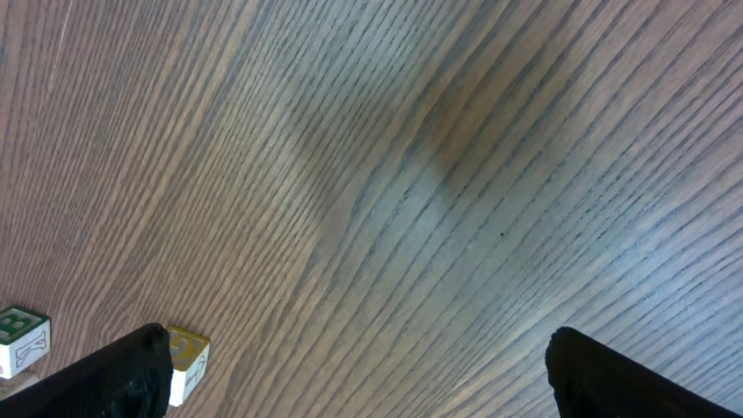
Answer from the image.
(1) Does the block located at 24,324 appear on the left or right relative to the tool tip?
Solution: Left
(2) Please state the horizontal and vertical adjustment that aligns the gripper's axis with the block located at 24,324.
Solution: 23.8 cm to the left, 10.9 cm down
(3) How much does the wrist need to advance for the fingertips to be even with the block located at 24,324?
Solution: 12.7 cm
